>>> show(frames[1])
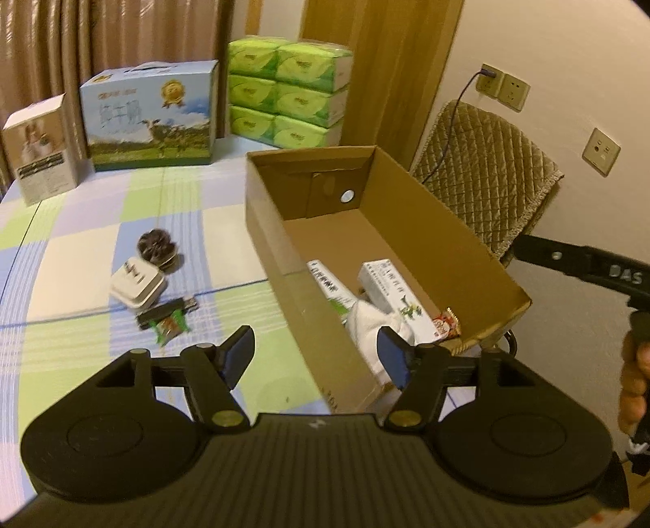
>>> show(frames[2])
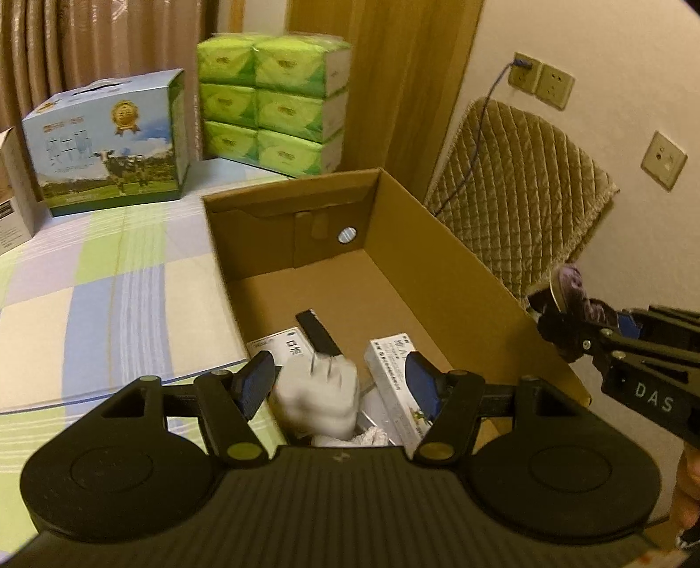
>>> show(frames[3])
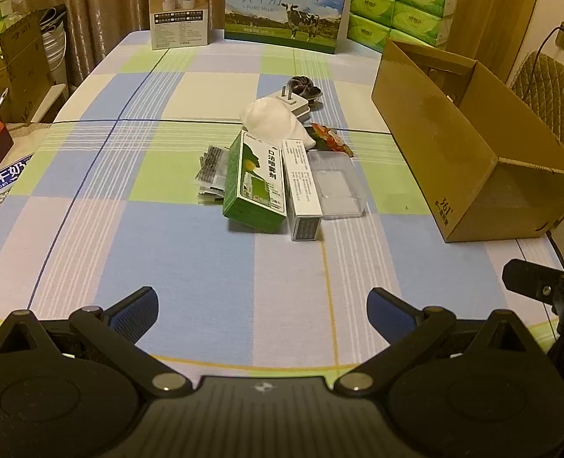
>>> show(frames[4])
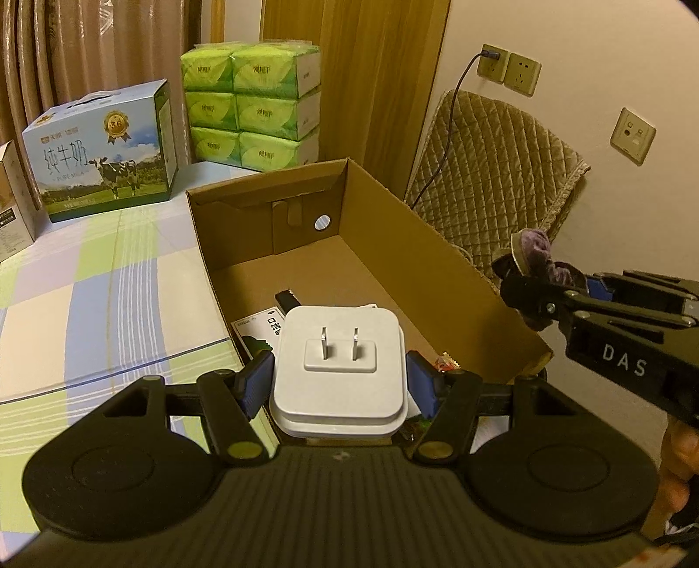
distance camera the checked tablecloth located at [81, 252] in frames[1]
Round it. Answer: 0.36 meters.
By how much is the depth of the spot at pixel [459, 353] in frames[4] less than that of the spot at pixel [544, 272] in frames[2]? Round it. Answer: 0.29 meters.
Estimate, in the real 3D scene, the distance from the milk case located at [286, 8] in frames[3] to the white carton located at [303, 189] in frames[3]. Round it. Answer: 0.52 meters.
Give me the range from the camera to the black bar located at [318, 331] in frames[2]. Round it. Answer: 0.35 meters.
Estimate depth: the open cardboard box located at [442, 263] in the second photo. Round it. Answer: 0.32 meters.
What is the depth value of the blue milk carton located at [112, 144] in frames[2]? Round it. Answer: 0.36 meters.
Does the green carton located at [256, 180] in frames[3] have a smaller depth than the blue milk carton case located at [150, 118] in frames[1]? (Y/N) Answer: Y.
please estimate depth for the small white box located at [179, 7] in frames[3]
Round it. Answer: 0.53 meters.
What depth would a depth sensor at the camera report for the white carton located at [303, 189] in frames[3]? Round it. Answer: 0.32 meters.
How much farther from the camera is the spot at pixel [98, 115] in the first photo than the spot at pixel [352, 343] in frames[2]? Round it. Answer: 0.07 meters.
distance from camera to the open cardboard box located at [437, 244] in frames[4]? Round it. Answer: 0.31 meters.
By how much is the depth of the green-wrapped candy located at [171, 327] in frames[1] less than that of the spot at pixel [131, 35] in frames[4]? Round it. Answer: 0.49 meters.
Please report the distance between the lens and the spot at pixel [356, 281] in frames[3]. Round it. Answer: 0.30 meters.
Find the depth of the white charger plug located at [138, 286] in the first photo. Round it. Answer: 0.32 meters.
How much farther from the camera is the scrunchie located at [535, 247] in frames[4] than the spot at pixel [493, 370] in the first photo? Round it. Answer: 0.08 meters.
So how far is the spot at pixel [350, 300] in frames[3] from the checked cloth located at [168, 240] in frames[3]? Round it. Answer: 0.19 meters.
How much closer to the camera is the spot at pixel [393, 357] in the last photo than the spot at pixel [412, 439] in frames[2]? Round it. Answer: 0.11 meters.
